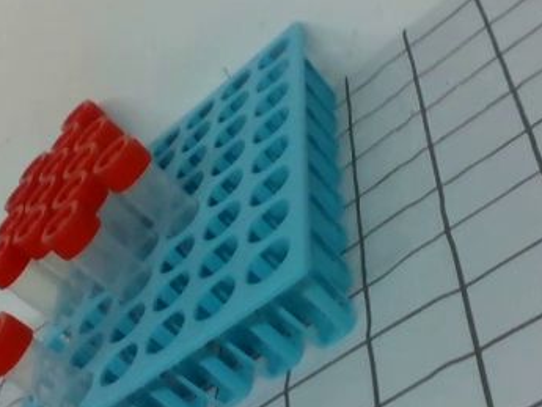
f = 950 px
> the camera and the surface at (21, 46) less than 1100 millimeters apart? Answer yes or no.
yes
> which one is more distant the surface at (44, 225) or the surface at (288, 302)
the surface at (44, 225)
> Looking at this photo, what's the depth of the surface at (382, 271)?
456 millimeters
> What depth would a depth sensor at the camera report for the surface at (377, 157)?
534 millimeters
> Judge whether the surface at (461, 219) lies more than 300 millimeters away from the camera. Answer yes or no.
yes
> Guess how far the surface at (241, 156) is from the lens.
526 millimeters
